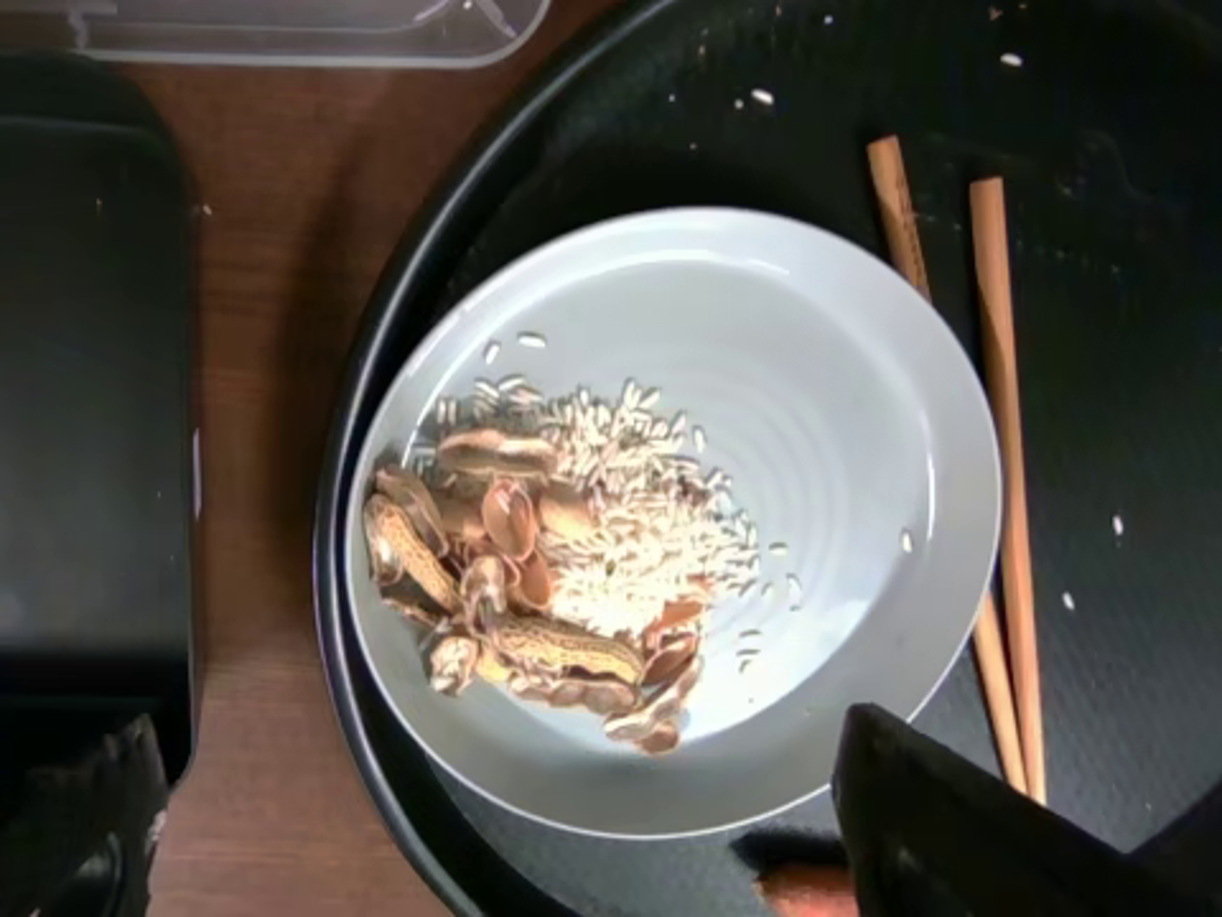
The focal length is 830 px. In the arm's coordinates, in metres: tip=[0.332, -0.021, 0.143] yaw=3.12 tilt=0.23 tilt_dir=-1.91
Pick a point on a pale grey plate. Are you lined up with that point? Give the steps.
Pale grey plate: pixel (823, 383)
Where the gripper would land: (467, 463)
Gap right in the image ≈ 0.106 m
Gap up in the image ≈ 0.021 m
Image right, in the arm's axes = (cos(yaw), sin(yaw)) = (cos(3.12), sin(3.12)) = (-1.000, 0.022)
Image up, in the arm's axes = (-sin(yaw), cos(yaw)) = (-0.022, -1.000)
Move = gap right * image right + gap up * image up = 0.106 * (-1.000, 0.022) + 0.021 * (-0.022, -1.000) = (-0.106, -0.019) m
Target = tip + move = (0.332, -0.021) + (-0.106, -0.019) = (0.226, -0.040) m
Length of the move = sqrt((-0.106)^2 + (-0.019)^2) = 0.108 m
Lined up (within 0.02 m)? 0.108 >= 0.02, so no
